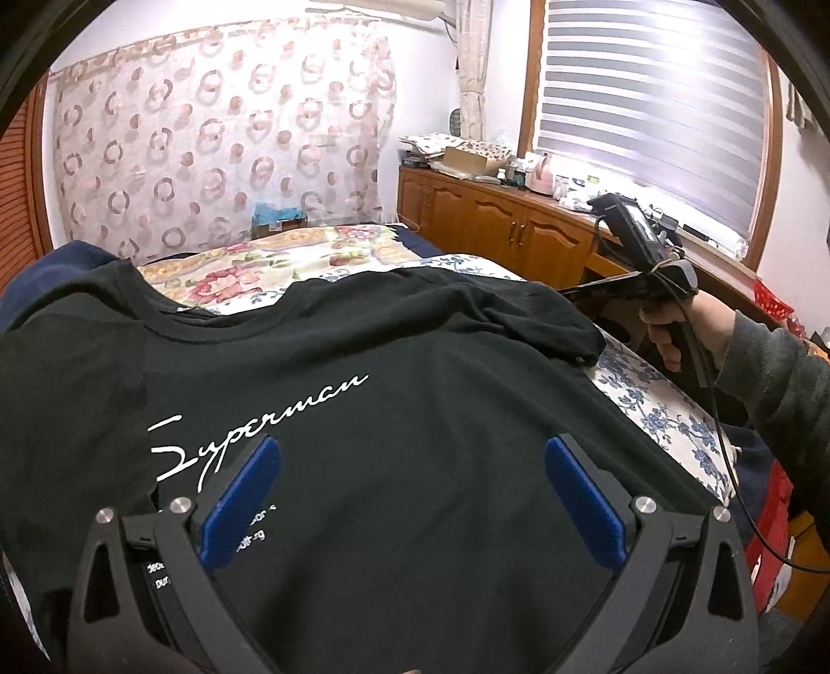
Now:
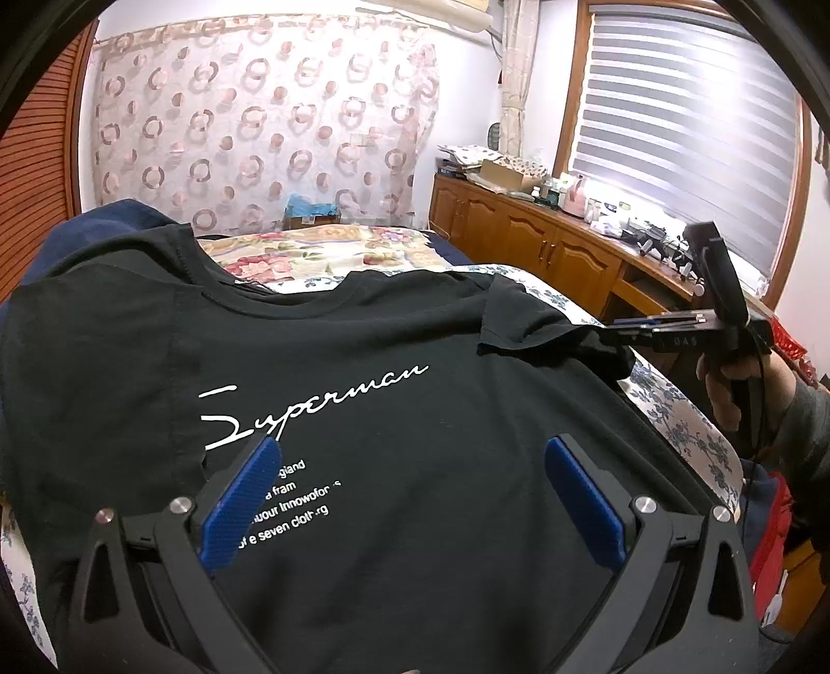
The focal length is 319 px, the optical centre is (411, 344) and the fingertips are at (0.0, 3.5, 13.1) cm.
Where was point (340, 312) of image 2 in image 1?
[279, 328]
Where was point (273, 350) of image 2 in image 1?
[212, 376]
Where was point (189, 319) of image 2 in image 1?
[131, 356]
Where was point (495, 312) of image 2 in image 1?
[440, 308]
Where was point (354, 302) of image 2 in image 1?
[294, 315]
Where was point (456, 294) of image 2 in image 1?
[400, 293]
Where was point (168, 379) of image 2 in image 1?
[115, 418]
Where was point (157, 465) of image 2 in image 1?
[115, 500]
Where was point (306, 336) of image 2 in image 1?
[244, 358]
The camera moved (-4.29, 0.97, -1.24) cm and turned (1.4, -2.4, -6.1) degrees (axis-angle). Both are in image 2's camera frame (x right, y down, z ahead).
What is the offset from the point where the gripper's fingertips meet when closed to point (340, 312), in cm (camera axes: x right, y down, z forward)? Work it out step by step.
In image 1: (279, 328)
Lens distortion: too large to triangulate
Depth by eye ≈ 30.0 cm
Right of the camera ≈ -6.9 cm
Down from the camera ≈ -3.0 cm
Offset = (right, down, depth) − fingertips = (-6.9, -3.0, 30.0) − (0.0, 3.5, 13.1) = (-6.9, -6.5, 16.9) cm
Would closing now pinch that exact spot? no
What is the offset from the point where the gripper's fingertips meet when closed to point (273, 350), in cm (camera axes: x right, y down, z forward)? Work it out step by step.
In image 1: (212, 376)
Lens distortion: too large to triangulate
Depth by eye ≈ 23.7 cm
Right of the camera ≈ -11.0 cm
Down from the camera ≈ 0.4 cm
Offset = (right, down, depth) − fingertips = (-11.0, 0.4, 23.7) − (0.0, 3.5, 13.1) = (-11.0, -3.1, 10.6) cm
Would closing now pinch that exact spot? no
